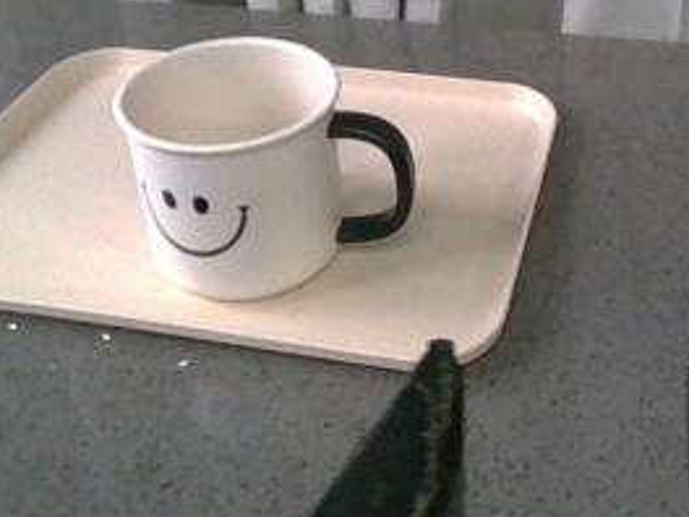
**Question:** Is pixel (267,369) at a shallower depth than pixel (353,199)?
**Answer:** Yes

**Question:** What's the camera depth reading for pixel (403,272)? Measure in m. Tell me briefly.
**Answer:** Pixel (403,272) appears at a camera distance of 0.490 m.

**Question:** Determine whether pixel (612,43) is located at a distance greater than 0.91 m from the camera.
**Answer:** No

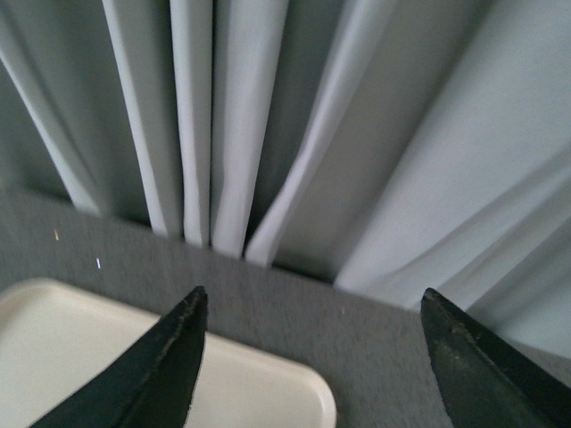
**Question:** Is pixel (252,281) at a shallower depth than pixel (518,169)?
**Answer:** No

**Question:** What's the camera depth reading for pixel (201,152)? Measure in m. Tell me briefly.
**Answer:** Pixel (201,152) appears at a camera distance of 0.287 m.

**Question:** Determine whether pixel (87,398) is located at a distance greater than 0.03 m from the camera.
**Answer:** Yes

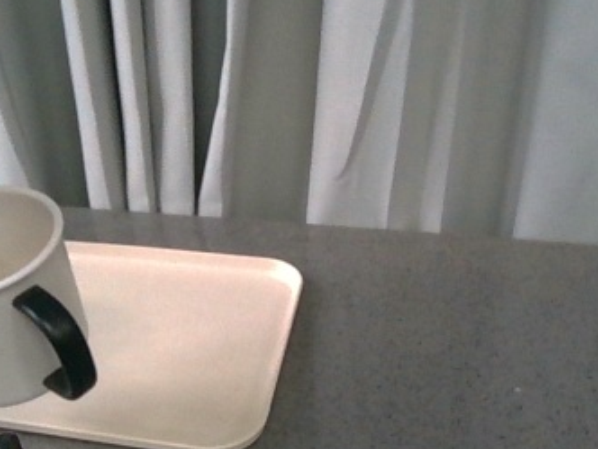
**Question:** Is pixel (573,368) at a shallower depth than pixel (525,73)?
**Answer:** Yes

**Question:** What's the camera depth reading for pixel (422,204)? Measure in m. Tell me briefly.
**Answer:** Pixel (422,204) appears at a camera distance of 0.679 m.

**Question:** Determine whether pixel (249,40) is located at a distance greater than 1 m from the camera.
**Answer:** No

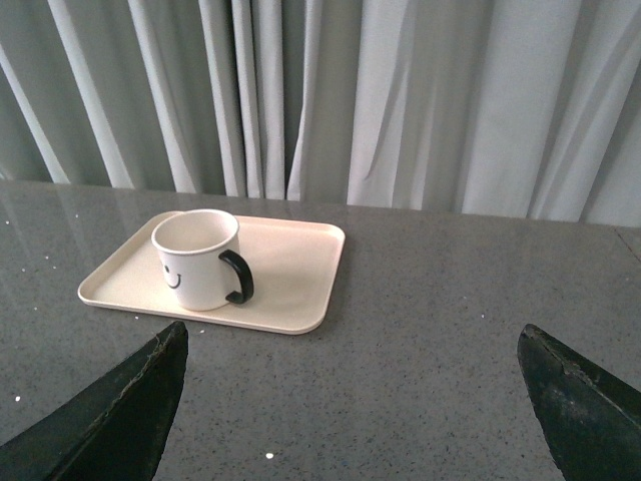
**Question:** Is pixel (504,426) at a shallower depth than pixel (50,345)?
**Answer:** Yes

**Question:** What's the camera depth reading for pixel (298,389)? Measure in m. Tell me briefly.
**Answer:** Pixel (298,389) appears at a camera distance of 0.374 m.

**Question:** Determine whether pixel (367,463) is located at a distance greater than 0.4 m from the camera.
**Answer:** No

